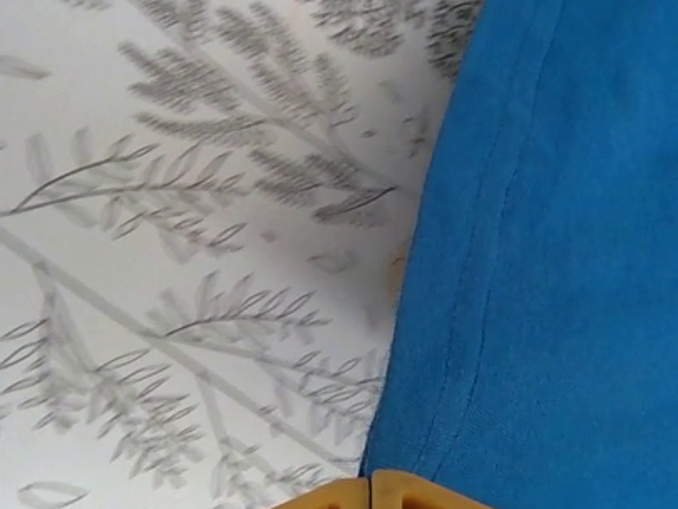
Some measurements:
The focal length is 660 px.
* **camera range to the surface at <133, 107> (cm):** 13.4
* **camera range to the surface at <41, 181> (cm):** 12.8
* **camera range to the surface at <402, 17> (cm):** 16.0
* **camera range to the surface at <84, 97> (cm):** 13.0
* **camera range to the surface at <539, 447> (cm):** 19.0
